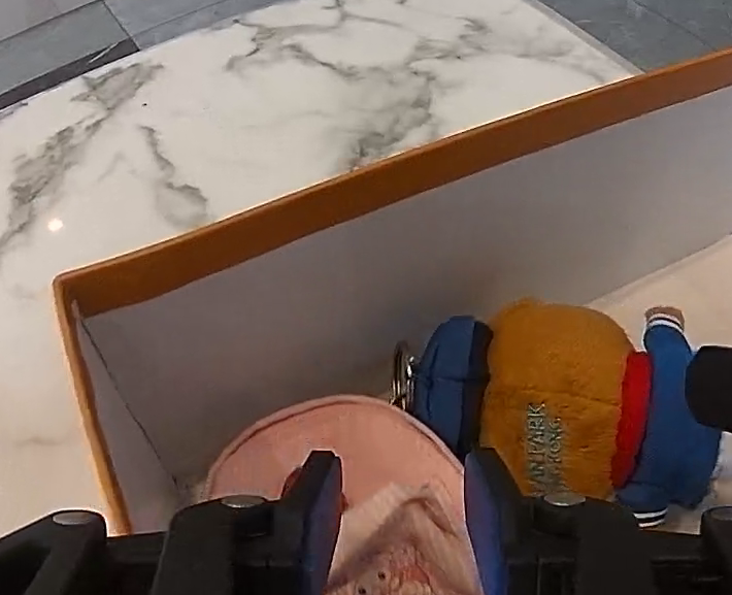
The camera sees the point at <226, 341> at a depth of twenty-two centimetres.
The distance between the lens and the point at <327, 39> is forty-six centimetres.
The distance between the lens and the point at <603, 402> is twenty-two centimetres.
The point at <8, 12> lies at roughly one hundred twenty-seven centimetres from the camera.
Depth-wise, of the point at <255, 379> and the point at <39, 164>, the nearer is the point at <255, 379>.
